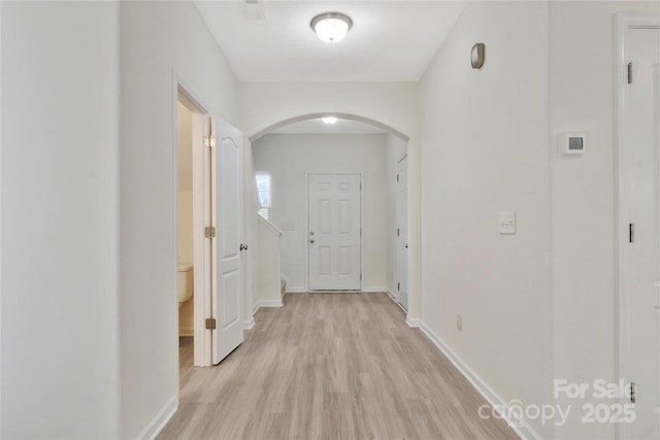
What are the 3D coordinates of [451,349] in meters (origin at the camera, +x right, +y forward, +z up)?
(1.05, 2.82, -1.12)

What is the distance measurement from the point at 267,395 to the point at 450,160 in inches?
93.2

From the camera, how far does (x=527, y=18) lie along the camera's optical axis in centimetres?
175

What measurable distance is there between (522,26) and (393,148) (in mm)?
3547

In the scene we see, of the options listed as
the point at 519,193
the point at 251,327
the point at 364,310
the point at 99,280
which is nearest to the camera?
the point at 99,280

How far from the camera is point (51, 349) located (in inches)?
58.9

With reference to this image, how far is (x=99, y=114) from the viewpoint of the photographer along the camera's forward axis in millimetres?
1511

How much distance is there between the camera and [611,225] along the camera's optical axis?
1.57 meters

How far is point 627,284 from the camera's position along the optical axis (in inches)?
60.8

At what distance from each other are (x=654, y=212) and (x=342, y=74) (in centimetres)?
297

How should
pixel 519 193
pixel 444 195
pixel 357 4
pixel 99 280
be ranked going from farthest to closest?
pixel 444 195
pixel 357 4
pixel 519 193
pixel 99 280

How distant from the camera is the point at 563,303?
1581 millimetres

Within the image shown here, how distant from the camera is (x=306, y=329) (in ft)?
12.2

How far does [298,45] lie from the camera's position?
3037mm

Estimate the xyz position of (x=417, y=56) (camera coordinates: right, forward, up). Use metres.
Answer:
(0.87, 3.24, 1.63)

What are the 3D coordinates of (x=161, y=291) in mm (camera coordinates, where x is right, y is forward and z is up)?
(-1000, 1938, -422)

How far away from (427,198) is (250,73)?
2.38 meters

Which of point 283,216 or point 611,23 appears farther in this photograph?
point 283,216

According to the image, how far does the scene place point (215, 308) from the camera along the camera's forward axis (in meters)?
2.74

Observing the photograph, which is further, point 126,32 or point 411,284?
point 411,284

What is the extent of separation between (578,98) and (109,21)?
2.25 meters

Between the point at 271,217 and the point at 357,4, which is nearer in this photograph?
the point at 357,4

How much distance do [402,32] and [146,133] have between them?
2257 mm
